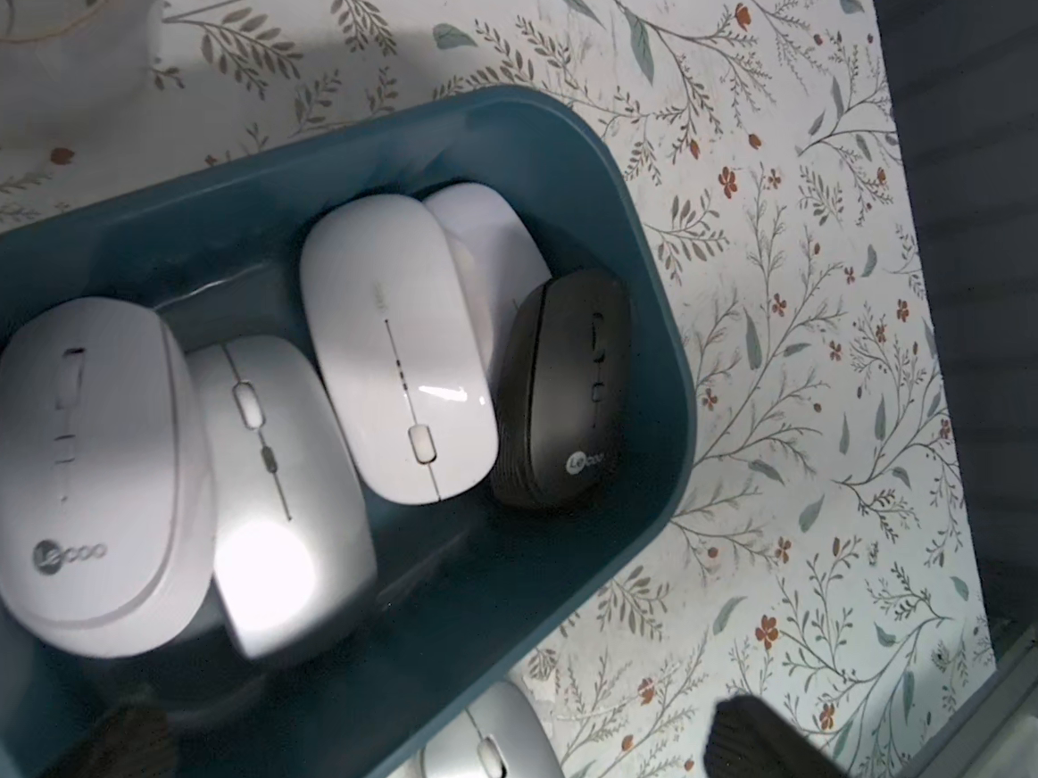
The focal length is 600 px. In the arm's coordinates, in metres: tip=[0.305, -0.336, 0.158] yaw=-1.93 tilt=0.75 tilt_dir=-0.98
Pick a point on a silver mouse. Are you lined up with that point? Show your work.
Silver mouse: pixel (298, 560)
Spot straight below the gripper: (264, 590)
Gap right in the image ≈ 0.011 m
Gap up in the image ≈ 0.008 m
Image right, in the arm's axes = (cos(yaw), sin(yaw)) = (cos(-1.93), sin(-1.93)) = (-0.352, -0.936)
Image up, in the arm's axes = (-sin(yaw), cos(yaw)) = (0.936, -0.352)
Move = gap right · image right + gap up · image up = 0.011 · (-0.352, -0.936) + 0.008 · (0.936, -0.352) = (0.004, -0.013) m
Goal = tip + move = (0.305, -0.336) + (0.004, -0.013) = (0.309, -0.349) m
Length of the move = √(0.004² + (-0.013)²) = 0.014 m
Lined up (within 0.02 m)? 0.014 < 0.02, so yes
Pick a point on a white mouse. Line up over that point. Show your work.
White mouse: pixel (102, 516)
Spot straight below the gripper: (264, 590)
Gap right in the image ≈ -0.048 m
Gap up in the image ≈ 0.026 m
Image right, in the arm's axes = (cos(yaw), sin(yaw)) = (cos(-1.93), sin(-1.93)) = (-0.352, -0.936)
Image up, in the arm's axes = (-sin(yaw), cos(yaw)) = (0.936, -0.352)
Move = gap right · image right + gap up · image up = -0.048 · (-0.352, -0.936) + 0.026 · (0.936, -0.352) = (0.041, 0.036) m
Goal = tip + move = (0.305, -0.336) + (0.041, 0.036) = (0.346, -0.300) m
Length of the move = √(0.041² + 0.036²) = 0.055 m
Lined up already (within 0.02 m)? 0.055 ≥ 0.02, so no
